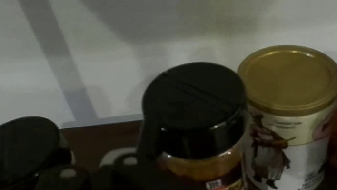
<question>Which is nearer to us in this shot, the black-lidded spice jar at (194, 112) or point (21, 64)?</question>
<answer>Checking the black-lidded spice jar at (194, 112) against point (21, 64), the one with less depth is the black-lidded spice jar at (194, 112).</answer>
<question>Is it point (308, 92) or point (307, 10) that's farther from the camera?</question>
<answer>Between point (308, 92) and point (307, 10), the more distant from the lens is point (307, 10).</answer>
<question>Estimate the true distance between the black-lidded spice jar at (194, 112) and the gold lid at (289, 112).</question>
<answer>Going straight from the black-lidded spice jar at (194, 112) to the gold lid at (289, 112) covers 7.5 centimetres.</answer>
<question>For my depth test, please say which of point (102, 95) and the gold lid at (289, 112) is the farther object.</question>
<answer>Between point (102, 95) and the gold lid at (289, 112), the greater distance from the camera belongs to point (102, 95).</answer>
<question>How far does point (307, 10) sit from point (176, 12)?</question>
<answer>The actual distance between point (176, 12) and point (307, 10) is close to 15.8 centimetres.</answer>
